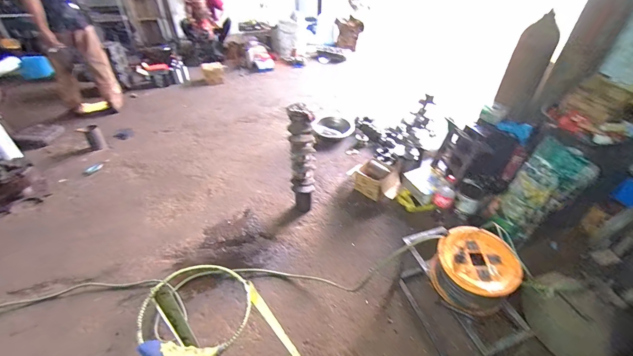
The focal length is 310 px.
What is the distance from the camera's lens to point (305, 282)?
5.304ft

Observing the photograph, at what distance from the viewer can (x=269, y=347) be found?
143.9 centimetres

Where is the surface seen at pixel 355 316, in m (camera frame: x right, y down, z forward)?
(0.189, 0.677, 1.493)

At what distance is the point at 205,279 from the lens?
1.600 metres

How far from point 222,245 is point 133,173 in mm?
927

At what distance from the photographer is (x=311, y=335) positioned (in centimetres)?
139.4

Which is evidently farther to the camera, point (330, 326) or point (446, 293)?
point (330, 326)

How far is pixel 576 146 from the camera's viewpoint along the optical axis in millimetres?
1497

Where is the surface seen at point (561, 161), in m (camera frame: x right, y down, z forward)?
(1.241, -0.084, 1.548)

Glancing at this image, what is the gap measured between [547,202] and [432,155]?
0.768 m

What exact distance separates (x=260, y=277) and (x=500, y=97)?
1.869 m

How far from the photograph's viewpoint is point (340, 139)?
8.212ft

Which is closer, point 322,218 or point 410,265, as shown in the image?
point 410,265

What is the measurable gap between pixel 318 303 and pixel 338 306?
0.332 feet

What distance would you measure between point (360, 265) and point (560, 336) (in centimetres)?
87.0

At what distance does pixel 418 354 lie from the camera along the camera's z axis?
1.374 metres

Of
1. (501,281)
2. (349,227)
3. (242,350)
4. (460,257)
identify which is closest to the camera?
(501,281)

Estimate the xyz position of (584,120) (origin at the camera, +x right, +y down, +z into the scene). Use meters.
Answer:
(1.301, -0.282, 1.483)

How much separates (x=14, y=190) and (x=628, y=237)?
2981 mm

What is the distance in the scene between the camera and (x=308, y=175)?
1.770m

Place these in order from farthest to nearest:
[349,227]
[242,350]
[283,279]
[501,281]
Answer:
1. [349,227]
2. [283,279]
3. [242,350]
4. [501,281]

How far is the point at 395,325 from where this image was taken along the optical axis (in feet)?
4.811

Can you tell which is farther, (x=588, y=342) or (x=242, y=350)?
(x=242, y=350)
